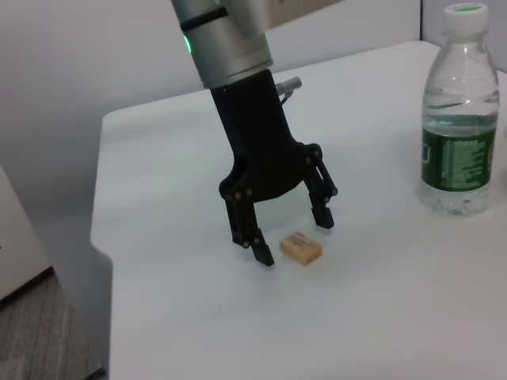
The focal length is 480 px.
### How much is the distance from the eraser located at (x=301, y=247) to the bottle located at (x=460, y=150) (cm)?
The eraser located at (x=301, y=247) and the bottle located at (x=460, y=150) are 15.9 cm apart.

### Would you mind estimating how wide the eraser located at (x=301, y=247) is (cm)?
A grasp on the eraser located at (x=301, y=247) requires a jaw opening of about 2.4 cm.

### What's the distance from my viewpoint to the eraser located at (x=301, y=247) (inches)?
Relative to the camera, the eraser located at (x=301, y=247) sits at a depth of 16.6 in.

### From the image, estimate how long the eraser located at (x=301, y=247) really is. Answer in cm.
The span of the eraser located at (x=301, y=247) along its longest direction is 3.5 cm.

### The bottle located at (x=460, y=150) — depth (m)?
The camera sees the bottle located at (x=460, y=150) at a depth of 0.413 m.

